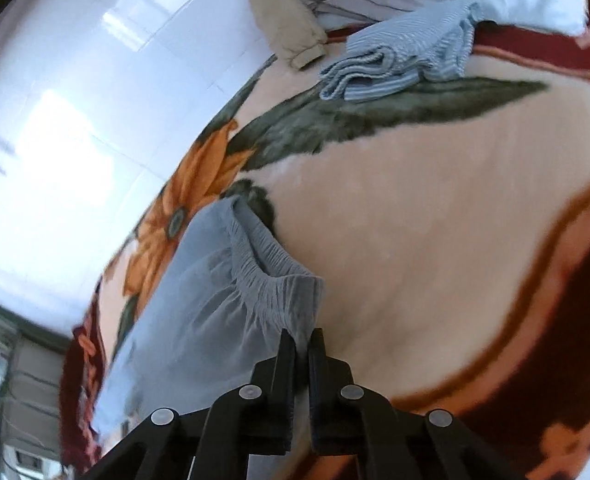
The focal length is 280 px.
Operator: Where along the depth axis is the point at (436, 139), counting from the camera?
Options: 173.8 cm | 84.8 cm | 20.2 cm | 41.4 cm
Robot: 20.2 cm
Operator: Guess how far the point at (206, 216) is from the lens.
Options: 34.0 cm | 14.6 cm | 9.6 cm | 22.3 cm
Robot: 34.0 cm
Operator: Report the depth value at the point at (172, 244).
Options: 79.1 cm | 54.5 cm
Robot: 54.5 cm
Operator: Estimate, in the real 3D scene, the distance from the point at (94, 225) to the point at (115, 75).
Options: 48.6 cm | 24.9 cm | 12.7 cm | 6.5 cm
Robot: 48.6 cm
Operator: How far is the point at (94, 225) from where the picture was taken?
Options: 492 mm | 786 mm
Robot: 786 mm
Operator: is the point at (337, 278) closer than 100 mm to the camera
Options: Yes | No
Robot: No
